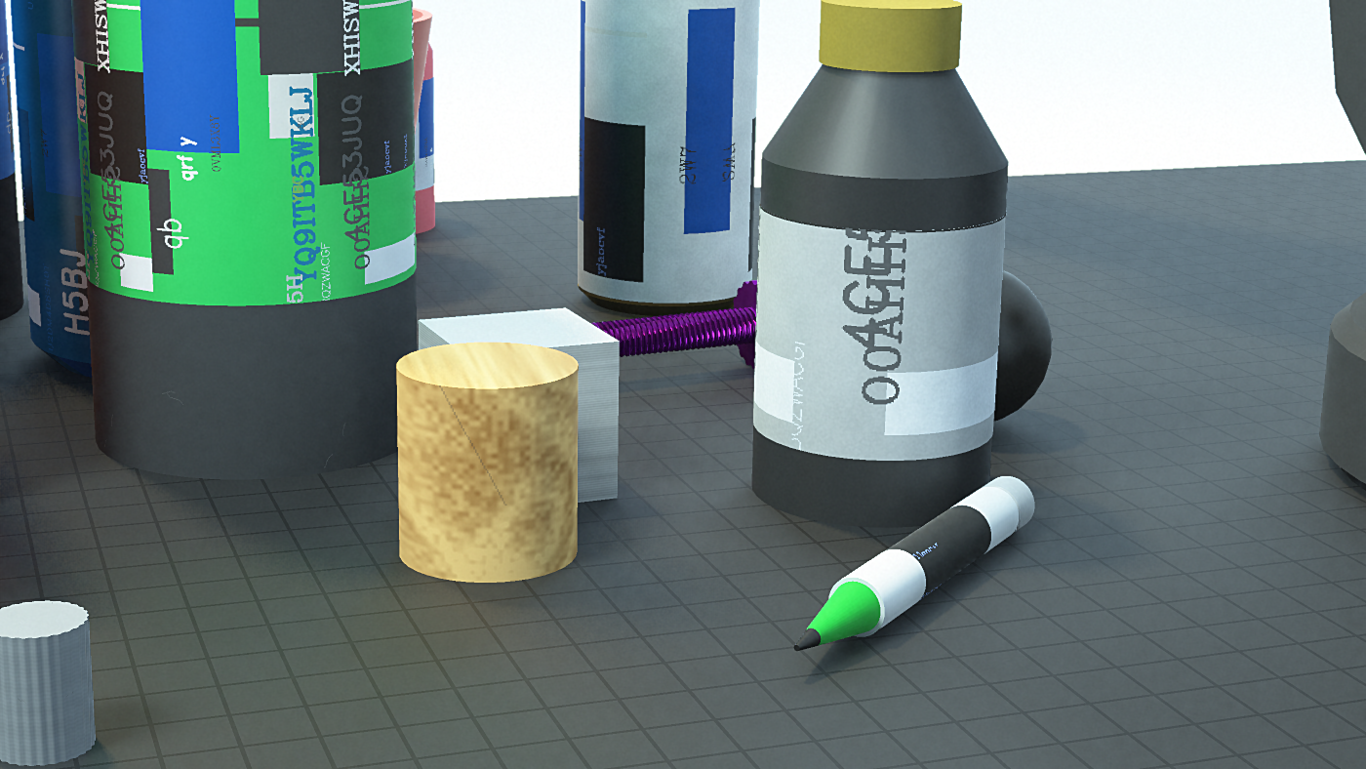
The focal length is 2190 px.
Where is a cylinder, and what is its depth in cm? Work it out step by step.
Location: (487, 461)
Opposite edges: (487, 342), (487, 582)
Size in the image = 582 - 342 = 240 px
True size ≈ 5.1 cm
Distance from the camera = focal length · true size / size in the image = 2190 · 5.1 / 240 = 46.5 cm
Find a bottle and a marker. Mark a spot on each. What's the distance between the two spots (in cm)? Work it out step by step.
Bottle: at (879, 276), depth ≈ 45.2 cm
Marker: at (920, 562), depth ≈ 41.8 cm
Gap in the image plane ≈ 5.6 cm
Depth gap = 45.2 - 41.8 = 3.4 cm
Distance = √(gap in the image plane² + depth gap²) = √(5.6² + 3.4²) = 6.6 cm
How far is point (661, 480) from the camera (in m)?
0.496
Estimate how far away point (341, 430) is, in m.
0.496
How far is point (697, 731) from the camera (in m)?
0.365
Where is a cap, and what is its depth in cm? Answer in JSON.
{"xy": [45, 683], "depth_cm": 34.5}
